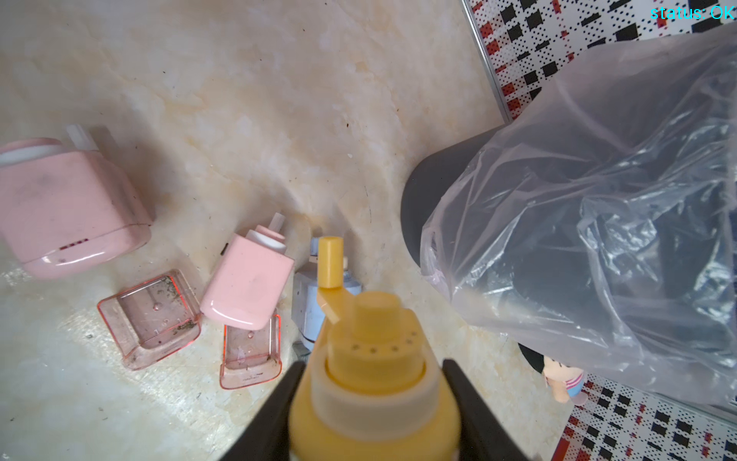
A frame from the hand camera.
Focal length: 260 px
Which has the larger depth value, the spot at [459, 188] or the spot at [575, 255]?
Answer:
The spot at [459, 188].
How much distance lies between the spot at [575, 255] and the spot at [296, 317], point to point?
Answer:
258 millimetres.
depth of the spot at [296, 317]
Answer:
289 millimetres.
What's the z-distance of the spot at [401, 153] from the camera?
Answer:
377 millimetres.
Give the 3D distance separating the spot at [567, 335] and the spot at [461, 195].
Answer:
120 millimetres.
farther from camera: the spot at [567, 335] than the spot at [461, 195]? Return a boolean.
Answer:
False
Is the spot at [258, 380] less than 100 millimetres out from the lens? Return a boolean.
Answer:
False
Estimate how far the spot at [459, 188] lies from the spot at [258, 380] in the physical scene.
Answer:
277 millimetres.
